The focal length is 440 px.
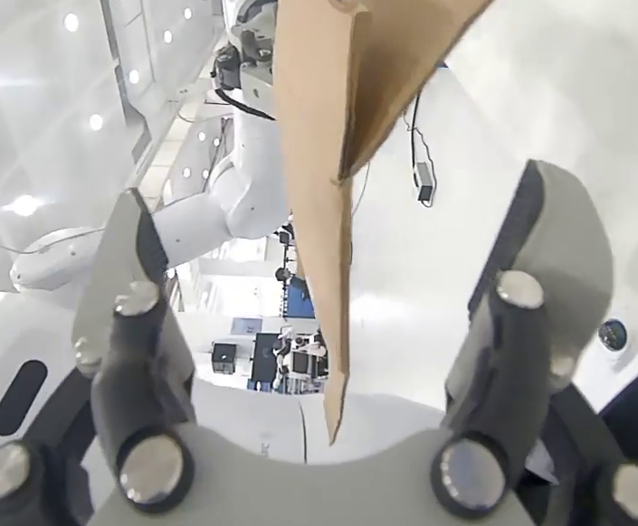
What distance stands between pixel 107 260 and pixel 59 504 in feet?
0.158

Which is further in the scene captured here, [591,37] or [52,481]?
[591,37]

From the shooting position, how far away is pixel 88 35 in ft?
15.865

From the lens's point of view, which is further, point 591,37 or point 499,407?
point 591,37

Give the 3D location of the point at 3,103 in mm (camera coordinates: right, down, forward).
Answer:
(-3127, -1546, 3883)

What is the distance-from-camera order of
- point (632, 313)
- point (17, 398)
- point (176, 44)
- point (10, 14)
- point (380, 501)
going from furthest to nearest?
1. point (176, 44)
2. point (10, 14)
3. point (17, 398)
4. point (632, 313)
5. point (380, 501)

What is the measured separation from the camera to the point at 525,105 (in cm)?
35.7

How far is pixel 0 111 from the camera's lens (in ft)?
12.742

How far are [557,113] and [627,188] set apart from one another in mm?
90

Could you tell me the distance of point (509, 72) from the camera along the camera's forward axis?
1.247 feet

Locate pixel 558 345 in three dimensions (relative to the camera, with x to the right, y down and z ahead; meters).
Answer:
(0.041, 0.013, 0.077)

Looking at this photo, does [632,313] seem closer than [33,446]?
No

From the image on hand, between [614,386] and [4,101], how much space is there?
510.4cm

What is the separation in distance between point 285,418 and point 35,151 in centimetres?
513.3

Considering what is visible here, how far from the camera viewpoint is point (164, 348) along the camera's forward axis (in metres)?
0.087

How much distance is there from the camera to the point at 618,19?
0.817 feet

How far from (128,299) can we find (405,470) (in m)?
0.061

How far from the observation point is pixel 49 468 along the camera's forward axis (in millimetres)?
78

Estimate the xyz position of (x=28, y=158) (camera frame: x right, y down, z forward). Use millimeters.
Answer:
(-3091, -1088, 4337)

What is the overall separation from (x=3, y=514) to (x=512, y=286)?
0.296 ft

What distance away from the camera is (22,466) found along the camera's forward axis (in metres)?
0.076

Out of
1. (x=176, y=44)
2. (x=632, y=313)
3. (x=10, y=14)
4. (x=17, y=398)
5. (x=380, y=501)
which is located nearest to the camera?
(x=380, y=501)

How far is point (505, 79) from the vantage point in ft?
1.270
